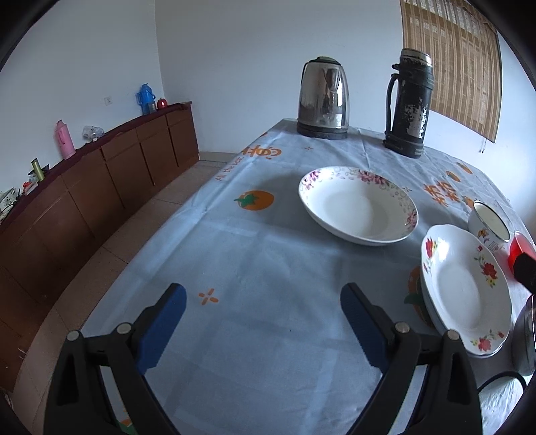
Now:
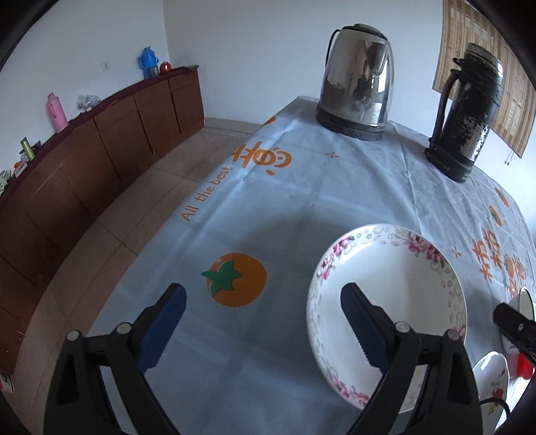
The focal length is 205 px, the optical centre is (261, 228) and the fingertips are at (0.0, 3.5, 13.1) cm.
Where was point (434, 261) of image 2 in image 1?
[382, 184]
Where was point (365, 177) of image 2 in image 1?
[331, 156]
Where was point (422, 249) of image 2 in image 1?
[371, 178]
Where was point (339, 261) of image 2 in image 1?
[316, 185]
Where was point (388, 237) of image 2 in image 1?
[345, 174]
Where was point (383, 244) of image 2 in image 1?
[343, 179]
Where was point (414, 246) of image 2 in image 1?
[364, 178]
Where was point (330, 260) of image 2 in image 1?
[309, 180]
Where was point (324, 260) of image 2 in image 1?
[305, 178]
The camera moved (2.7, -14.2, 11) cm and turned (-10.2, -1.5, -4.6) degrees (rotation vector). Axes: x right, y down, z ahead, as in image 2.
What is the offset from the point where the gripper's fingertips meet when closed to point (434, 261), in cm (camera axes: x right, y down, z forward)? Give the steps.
Match in image 1: (382, 184)
Lens distortion: too large to triangulate
Estimated depth ≈ 15.9 cm
Right of the camera ≈ 18.5 cm
Down from the camera ≈ 3.5 cm
From the fingertips = (right, down, depth) - fingertips = (18.5, 3.5, 15.9) - (0.0, 3.5, 13.1) = (18.5, 0.0, 2.8) cm
Between the fingers? no
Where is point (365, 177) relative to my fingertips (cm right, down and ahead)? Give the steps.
Match in image 1: (331, 156)
Lens distortion: too large to triangulate
Estimated depth ≈ 27.1 cm
Right of the camera ≈ 15.5 cm
Down from the camera ≈ -7.6 cm
From the fingertips = (right, down, depth) - fingertips = (15.5, -7.6, 27.1) - (0.0, 3.5, 13.1) = (15.5, -11.1, 14.0) cm
Between the fingers? no
